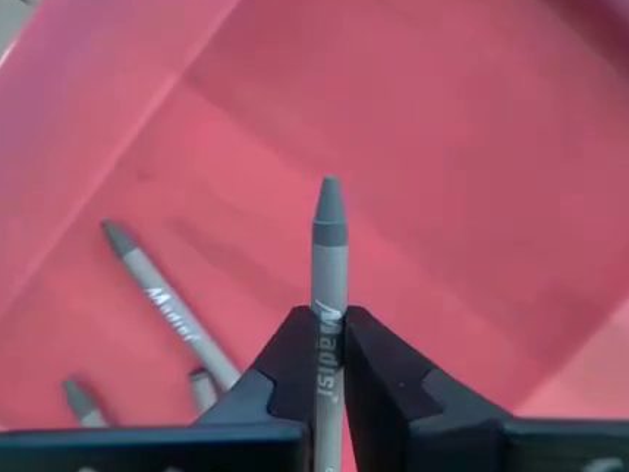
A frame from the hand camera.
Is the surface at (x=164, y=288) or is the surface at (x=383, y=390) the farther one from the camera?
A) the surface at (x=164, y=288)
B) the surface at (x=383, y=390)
A) the surface at (x=164, y=288)
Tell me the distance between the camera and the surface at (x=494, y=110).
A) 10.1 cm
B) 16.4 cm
B) 16.4 cm
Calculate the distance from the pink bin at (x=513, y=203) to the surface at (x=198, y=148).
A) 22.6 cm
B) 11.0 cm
B) 11.0 cm
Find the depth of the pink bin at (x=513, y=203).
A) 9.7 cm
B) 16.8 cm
B) 16.8 cm
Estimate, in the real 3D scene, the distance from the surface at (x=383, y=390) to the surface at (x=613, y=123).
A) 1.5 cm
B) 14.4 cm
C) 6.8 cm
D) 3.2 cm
B) 14.4 cm
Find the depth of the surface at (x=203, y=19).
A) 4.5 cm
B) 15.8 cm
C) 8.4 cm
B) 15.8 cm
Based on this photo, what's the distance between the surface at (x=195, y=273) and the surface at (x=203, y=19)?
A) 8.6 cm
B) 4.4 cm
A) 8.6 cm
